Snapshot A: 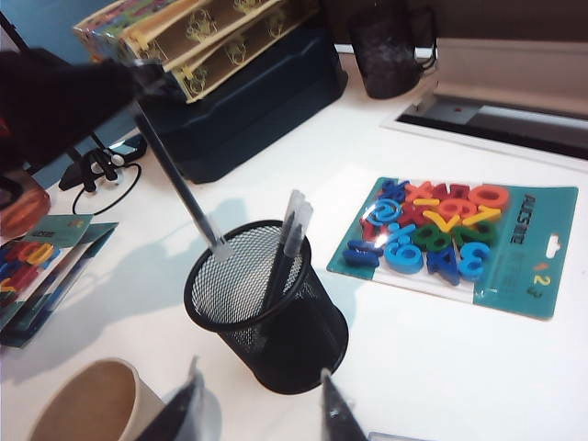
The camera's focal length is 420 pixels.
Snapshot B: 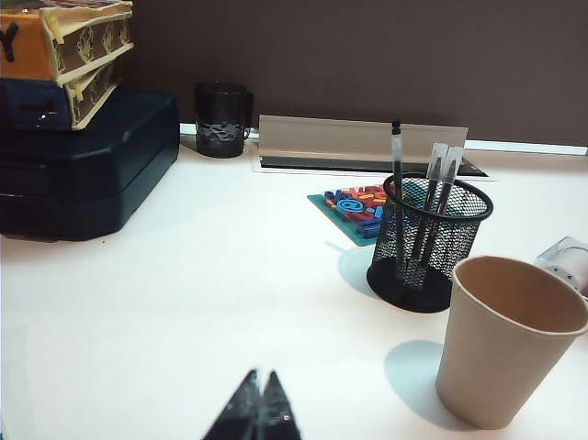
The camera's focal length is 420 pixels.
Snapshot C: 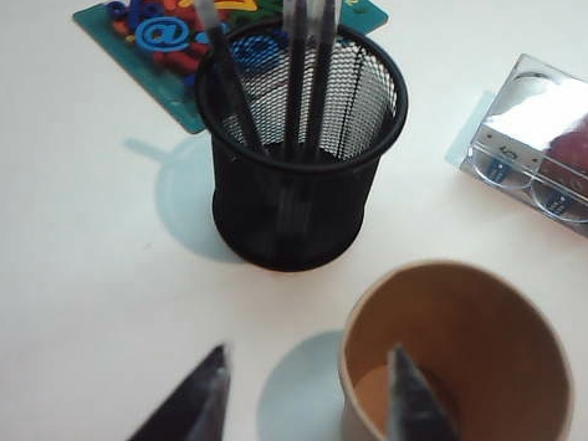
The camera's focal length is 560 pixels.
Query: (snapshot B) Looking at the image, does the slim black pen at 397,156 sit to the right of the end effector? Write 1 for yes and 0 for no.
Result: 1
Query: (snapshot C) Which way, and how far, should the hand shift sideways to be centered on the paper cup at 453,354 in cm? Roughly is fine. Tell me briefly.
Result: Measured left/right from the fingertips, the paper cup at 453,354 sits 5 cm right.
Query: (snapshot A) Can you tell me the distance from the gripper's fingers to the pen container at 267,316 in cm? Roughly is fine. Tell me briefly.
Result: The pen container at 267,316 lies roughly 15 cm from the fingertips.
